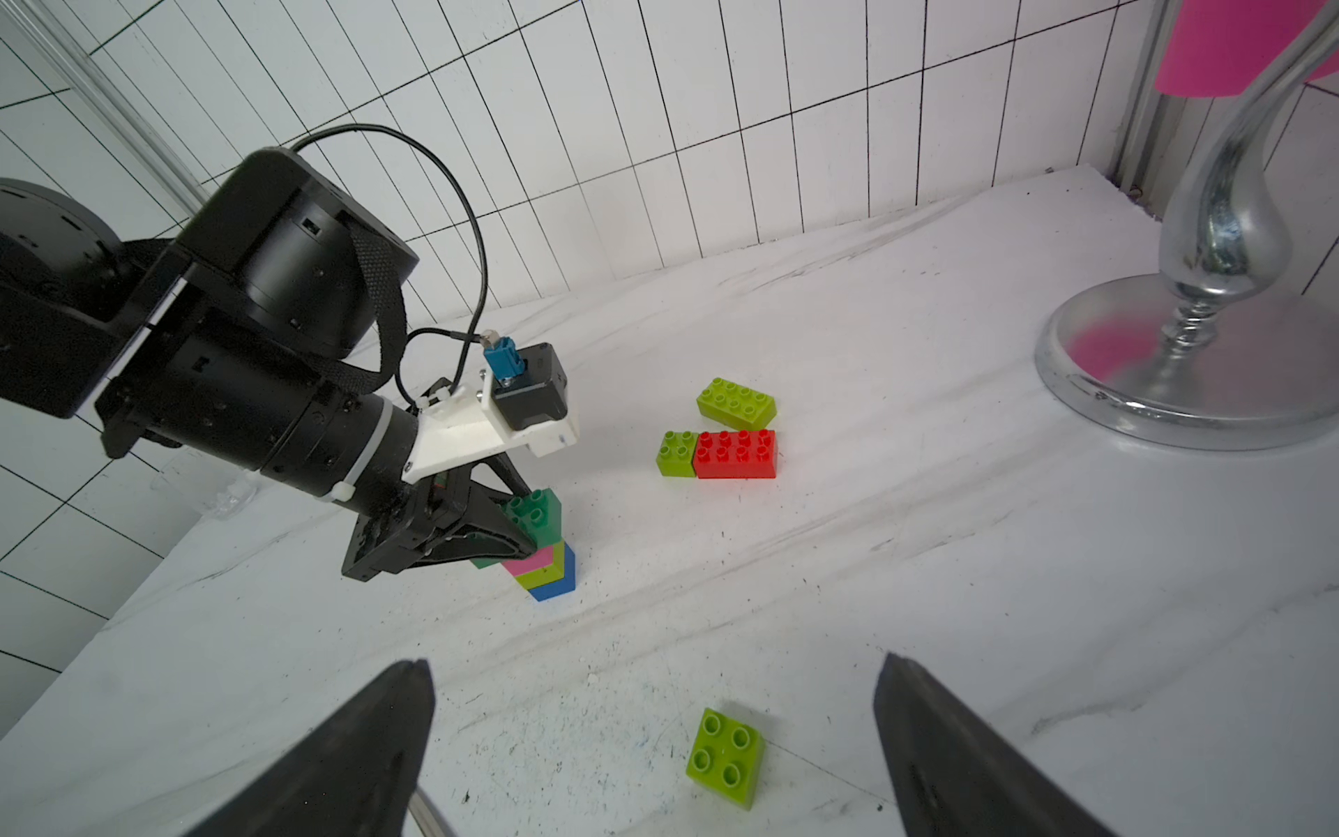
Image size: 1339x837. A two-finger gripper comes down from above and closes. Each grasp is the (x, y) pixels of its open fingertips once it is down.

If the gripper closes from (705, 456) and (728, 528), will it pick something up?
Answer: No

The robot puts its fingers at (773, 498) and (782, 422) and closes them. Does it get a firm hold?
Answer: No

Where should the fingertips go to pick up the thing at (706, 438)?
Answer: [[703, 499], [715, 427]]

